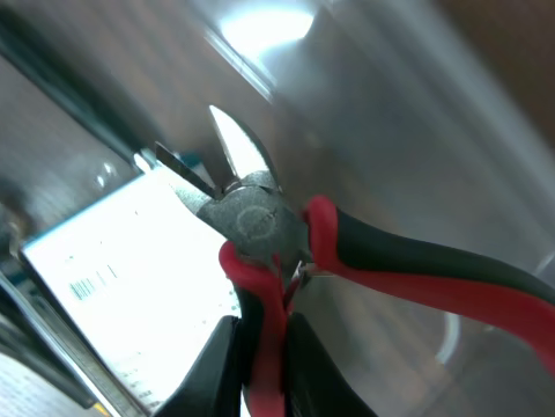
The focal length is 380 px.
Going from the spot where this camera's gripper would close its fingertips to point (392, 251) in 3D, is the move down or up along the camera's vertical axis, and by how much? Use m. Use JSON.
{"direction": "up", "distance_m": 0.025}

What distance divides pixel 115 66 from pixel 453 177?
0.588ft

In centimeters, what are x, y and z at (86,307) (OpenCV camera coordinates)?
(-7.4, 3.8, 14.0)

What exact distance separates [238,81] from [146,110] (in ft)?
0.149

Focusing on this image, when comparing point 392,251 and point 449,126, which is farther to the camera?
point 449,126

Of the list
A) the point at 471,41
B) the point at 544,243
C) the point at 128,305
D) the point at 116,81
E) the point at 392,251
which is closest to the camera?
the point at 392,251

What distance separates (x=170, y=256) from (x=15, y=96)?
0.103 metres

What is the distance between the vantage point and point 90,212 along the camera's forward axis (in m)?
0.133

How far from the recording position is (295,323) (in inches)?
3.34

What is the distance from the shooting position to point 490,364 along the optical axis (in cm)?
22.4

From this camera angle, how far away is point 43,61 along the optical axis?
0.154 meters

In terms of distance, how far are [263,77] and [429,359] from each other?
0.584 feet

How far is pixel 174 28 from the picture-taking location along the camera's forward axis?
16.8 centimetres

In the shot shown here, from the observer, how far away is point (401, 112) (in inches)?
7.70

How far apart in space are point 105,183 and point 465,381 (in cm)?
22.5

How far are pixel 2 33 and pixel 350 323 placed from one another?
8.31 inches

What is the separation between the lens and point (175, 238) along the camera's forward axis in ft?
0.448

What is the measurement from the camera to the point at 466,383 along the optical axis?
22.2 centimetres

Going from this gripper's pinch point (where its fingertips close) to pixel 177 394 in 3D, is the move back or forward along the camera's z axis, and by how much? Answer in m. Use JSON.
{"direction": "back", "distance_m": 0.038}

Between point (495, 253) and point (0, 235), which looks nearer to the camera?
point (0, 235)

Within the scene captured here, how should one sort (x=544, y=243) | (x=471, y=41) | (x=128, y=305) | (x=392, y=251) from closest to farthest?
(x=392, y=251)
(x=128, y=305)
(x=471, y=41)
(x=544, y=243)

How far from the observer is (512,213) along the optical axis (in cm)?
21.6

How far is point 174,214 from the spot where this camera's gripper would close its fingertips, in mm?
60

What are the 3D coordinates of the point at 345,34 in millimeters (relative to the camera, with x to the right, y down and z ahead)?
(33, -85, 185)

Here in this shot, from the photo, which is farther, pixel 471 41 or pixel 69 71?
pixel 471 41

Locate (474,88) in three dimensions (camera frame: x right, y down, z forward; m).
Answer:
(0.104, -0.063, 0.203)

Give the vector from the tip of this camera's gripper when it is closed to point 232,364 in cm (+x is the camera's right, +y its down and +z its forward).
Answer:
(-0.3, -0.5, -2.4)
